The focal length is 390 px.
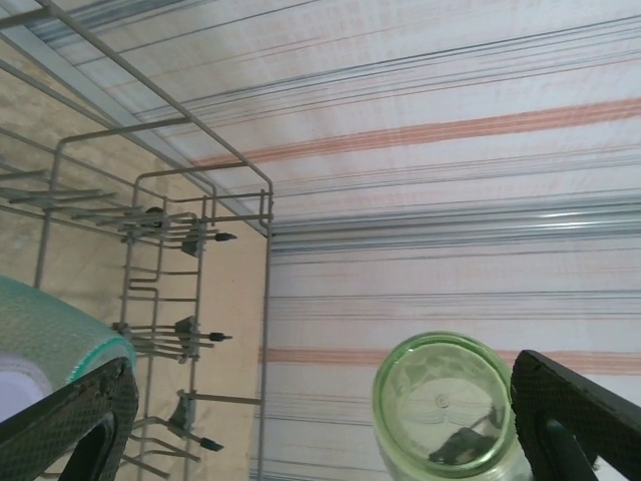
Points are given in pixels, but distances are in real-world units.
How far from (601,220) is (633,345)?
213mm

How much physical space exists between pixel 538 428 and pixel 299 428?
747 mm

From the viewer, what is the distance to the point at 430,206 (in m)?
0.730

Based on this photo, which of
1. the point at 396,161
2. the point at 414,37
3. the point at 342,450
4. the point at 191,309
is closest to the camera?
the point at 414,37

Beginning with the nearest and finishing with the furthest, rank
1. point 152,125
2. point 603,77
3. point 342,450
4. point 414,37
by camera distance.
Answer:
1. point 414,37
2. point 603,77
3. point 152,125
4. point 342,450

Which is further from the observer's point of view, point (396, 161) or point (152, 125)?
point (396, 161)

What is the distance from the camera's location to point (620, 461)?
60 millimetres

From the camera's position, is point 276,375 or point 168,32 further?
point 276,375

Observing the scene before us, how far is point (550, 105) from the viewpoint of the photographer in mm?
449

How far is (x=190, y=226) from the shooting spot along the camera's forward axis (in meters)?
0.425

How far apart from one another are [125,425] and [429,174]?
0.590m

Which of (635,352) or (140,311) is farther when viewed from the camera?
(635,352)

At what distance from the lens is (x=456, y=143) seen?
532mm

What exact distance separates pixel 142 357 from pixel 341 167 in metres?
0.378

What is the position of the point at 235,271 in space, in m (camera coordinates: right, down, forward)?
(-0.138, 0.057, 0.672)

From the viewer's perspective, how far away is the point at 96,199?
1.284 feet

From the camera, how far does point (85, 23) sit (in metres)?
0.355

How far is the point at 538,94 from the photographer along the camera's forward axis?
43.2 cm

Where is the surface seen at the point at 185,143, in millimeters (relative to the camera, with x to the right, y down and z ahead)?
(-183, -132, 546)

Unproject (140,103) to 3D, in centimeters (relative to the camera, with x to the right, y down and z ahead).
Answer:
(-20.9, -16.0, 46.2)

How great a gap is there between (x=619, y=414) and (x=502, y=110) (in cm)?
47.1

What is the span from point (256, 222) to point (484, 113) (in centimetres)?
48.0

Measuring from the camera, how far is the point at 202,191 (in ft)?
1.930
